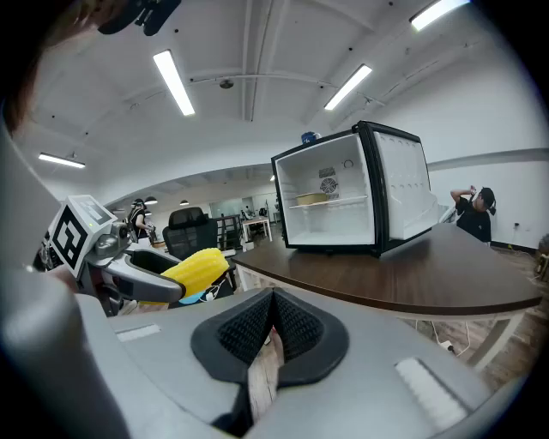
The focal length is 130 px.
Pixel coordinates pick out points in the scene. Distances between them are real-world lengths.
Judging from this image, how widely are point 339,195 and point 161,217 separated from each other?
5.889m

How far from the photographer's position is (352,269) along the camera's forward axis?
382 millimetres

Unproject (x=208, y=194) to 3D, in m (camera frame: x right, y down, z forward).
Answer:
(-2.566, -0.967, 4.638)

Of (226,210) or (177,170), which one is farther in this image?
(226,210)

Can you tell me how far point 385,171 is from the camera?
352 millimetres

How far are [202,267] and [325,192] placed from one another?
719 millimetres

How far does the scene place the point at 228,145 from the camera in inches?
128.02

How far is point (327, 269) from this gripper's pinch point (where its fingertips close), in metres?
0.391

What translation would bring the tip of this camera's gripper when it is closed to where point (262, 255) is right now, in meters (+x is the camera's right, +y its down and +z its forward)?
(-0.056, 0.147, 0.581)

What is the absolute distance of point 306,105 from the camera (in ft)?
9.173

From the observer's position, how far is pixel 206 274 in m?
0.147

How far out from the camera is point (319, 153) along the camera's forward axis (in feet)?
1.908

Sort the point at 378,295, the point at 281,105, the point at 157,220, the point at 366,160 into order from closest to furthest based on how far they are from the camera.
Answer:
1. the point at 378,295
2. the point at 366,160
3. the point at 281,105
4. the point at 157,220

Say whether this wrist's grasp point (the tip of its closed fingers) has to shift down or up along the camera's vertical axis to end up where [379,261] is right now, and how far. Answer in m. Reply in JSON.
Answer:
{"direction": "down", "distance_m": 0.098}

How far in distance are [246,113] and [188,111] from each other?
1.578 m

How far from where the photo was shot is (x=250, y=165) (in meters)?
3.535

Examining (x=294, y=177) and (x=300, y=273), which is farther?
(x=294, y=177)

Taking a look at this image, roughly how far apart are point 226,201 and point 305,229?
465.0 cm

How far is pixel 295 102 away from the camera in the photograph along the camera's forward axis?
8.801 ft

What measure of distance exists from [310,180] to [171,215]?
4.135 ft

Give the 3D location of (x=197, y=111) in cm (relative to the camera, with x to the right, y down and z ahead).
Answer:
(-184.5, -260.5, 230.0)

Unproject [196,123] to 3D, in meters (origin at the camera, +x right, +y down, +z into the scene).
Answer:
(-2.118, -2.630, 2.742)

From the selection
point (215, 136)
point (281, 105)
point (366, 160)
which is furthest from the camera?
point (215, 136)

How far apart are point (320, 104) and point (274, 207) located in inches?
157.11

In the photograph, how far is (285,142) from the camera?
3635 mm

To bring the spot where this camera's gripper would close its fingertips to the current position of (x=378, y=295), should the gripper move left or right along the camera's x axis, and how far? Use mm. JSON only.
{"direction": "right", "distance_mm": 261}

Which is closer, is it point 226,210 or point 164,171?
point 164,171
